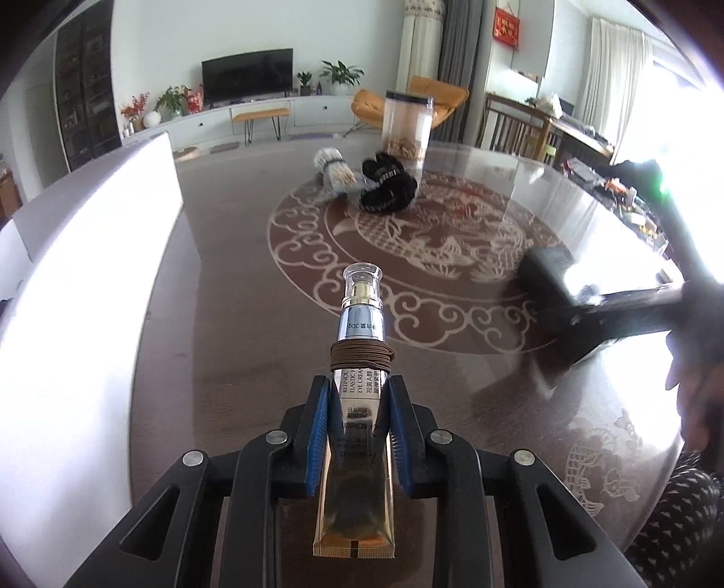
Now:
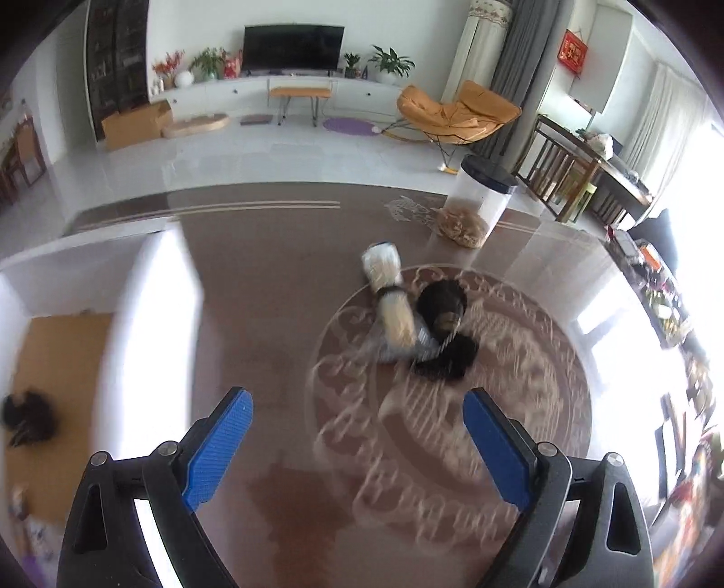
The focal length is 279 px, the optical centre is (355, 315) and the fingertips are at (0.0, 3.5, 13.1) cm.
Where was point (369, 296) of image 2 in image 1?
[320, 182]
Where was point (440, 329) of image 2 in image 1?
[378, 176]
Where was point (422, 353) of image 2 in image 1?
[363, 188]
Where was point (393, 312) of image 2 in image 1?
[334, 170]
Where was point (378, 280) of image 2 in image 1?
[324, 162]
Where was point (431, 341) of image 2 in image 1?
[370, 182]
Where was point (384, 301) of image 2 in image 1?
[328, 168]
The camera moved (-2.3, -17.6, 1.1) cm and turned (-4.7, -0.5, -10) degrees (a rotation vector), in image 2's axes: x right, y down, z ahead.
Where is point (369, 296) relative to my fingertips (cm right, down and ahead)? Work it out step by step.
Match in image 1: (320, 182)
Lens distortion: too large to triangulate
Depth ≈ 29.0 cm
Right of the camera = (x − centre x) × depth ÷ focal length = (369 − 355) × 29.0 ÷ 279 = 1.5 cm
Down from the camera = (y − centre y) × depth ÷ focal length = (296 − 315) × 29.0 ÷ 279 = -2.0 cm
Offset = (right, down, depth) − fingertips = (1.5, -2.0, 29.0) − (0.0, 3.5, 13.1) = (1.5, -5.5, 15.9) cm
Between the fingers? no
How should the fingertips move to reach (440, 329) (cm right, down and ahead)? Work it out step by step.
Match in image 1: (378, 176)
Lens distortion: too large to triangulate
Depth ≈ 24.0 cm
Right of the camera ≈ 7.6 cm
Down from the camera ≈ 1.3 cm
Offset = (right, down, depth) − fingertips = (7.6, 1.3, 24.0) − (0.0, 3.5, 13.1) = (7.6, -2.2, 10.9) cm
Between the fingers? no
